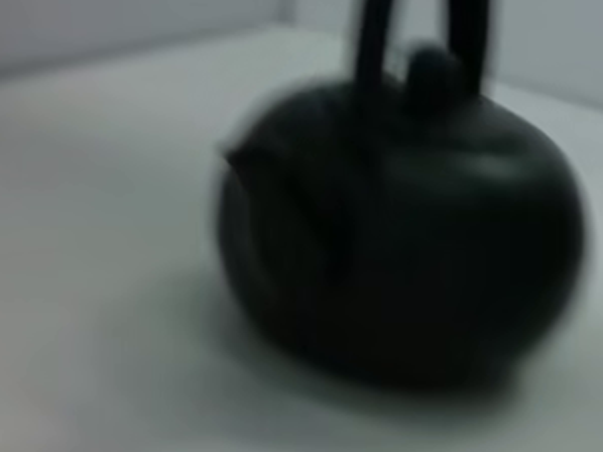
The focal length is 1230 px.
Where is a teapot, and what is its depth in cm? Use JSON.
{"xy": [404, 218], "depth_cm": 37.9}
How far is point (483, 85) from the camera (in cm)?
44.5
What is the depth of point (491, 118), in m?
0.418
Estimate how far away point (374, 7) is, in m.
0.381
